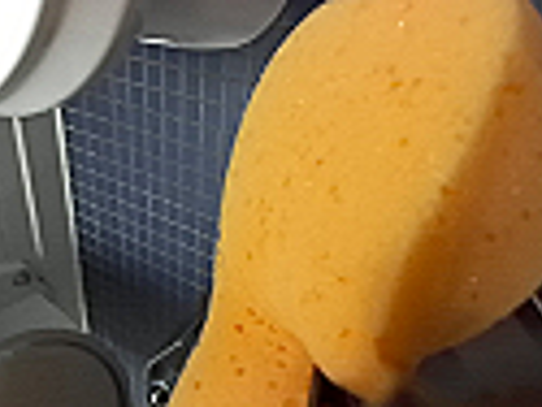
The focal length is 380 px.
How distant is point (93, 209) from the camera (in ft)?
3.627

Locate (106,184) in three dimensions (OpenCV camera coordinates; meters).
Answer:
(-0.440, -0.052, 1.035)

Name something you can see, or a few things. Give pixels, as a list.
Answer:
- sponge (414,197)

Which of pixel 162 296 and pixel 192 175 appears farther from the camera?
pixel 162 296

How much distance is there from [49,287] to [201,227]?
0.555m

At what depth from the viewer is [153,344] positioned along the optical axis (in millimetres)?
1181

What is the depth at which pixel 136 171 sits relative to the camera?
0.959m

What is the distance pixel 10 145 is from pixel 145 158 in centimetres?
33.7

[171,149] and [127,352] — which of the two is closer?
[171,149]

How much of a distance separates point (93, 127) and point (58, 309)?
0.515 metres

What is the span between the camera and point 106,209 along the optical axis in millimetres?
1076

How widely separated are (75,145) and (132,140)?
0.724 feet

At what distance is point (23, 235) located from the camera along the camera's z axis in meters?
1.049

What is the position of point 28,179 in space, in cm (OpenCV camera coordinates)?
(-62.8, -6.2, 100.9)

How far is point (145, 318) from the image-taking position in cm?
116.5

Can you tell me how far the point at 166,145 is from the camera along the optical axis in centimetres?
87.6

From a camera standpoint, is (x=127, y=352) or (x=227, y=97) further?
(x=127, y=352)

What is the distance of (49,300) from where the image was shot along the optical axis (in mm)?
1117
